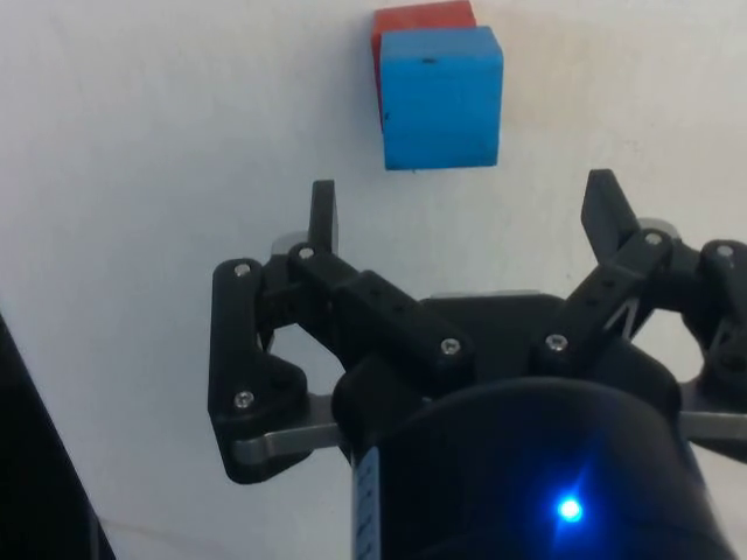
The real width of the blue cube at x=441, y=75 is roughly 5 centimetres.
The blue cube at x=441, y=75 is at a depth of 29 centimetres.
